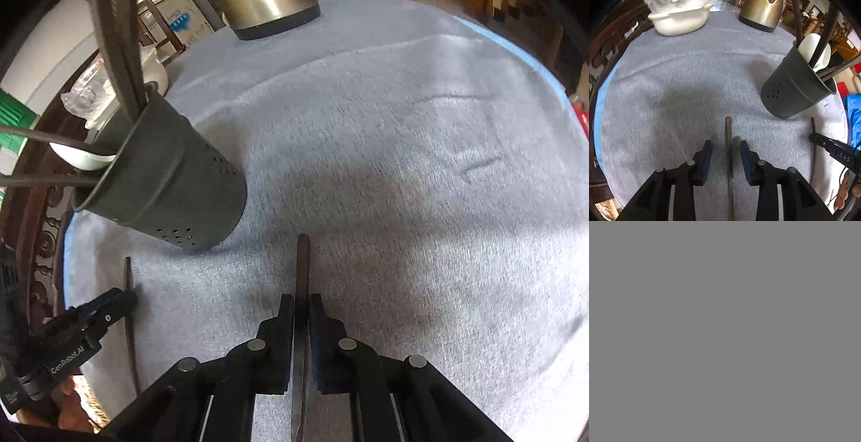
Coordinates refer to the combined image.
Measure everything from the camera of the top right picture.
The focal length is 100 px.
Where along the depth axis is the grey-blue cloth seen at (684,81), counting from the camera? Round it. 16 centimeters
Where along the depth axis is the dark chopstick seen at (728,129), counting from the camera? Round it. 14 centimeters
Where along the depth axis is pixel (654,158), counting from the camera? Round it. 11 centimeters
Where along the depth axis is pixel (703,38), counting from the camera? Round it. 21 centimeters
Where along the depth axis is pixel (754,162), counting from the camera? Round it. 9 centimeters
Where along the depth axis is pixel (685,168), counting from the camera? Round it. 7 centimeters
